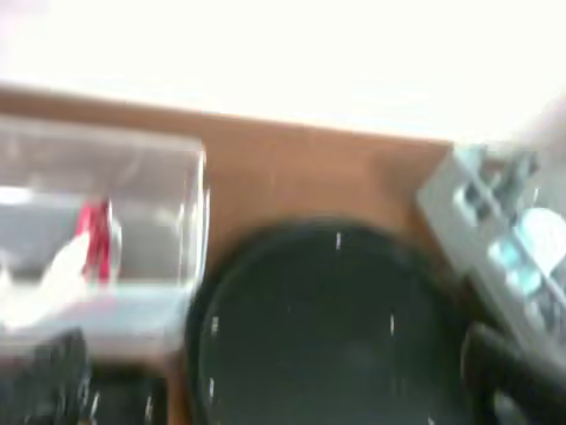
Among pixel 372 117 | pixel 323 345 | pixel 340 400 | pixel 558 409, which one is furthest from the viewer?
pixel 372 117

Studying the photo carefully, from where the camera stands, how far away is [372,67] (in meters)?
0.645

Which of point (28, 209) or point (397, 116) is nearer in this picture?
point (28, 209)

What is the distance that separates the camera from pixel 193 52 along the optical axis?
1.899 feet

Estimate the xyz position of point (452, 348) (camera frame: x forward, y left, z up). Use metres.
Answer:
(0.434, -0.192, -0.154)

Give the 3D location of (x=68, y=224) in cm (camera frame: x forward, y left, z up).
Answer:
(41.9, 23.7, -1.4)

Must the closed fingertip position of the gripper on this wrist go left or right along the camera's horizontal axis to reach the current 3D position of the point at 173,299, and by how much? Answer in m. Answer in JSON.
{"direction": "left", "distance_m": 0.083}

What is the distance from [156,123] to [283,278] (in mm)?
323

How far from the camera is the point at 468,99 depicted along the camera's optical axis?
28.61 inches

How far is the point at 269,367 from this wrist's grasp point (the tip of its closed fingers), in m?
0.298

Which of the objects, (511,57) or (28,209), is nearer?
(28,209)

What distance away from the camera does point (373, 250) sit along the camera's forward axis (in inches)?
20.03

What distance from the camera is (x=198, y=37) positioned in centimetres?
56.4

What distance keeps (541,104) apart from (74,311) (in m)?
0.876

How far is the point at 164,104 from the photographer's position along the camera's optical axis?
2.058 feet

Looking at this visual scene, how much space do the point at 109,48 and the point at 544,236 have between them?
0.633m

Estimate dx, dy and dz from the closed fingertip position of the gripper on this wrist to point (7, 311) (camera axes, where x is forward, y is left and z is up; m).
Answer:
(0.190, 0.207, -0.041)

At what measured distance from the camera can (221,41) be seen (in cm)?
57.4

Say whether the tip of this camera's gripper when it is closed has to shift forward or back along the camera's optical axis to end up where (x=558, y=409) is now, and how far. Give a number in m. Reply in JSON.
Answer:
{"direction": "back", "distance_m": 0.031}

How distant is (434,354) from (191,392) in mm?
265

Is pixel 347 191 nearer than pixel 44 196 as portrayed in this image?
No

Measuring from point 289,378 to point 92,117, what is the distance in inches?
18.03

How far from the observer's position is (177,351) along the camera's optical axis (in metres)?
0.354

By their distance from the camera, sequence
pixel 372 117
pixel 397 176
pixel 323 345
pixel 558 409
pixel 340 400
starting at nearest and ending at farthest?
pixel 558 409
pixel 340 400
pixel 323 345
pixel 397 176
pixel 372 117

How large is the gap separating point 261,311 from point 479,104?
606 millimetres

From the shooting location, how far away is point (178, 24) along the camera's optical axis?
21.49 inches

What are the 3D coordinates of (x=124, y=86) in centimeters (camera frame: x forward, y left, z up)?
(59.9, 25.1, 19.8)
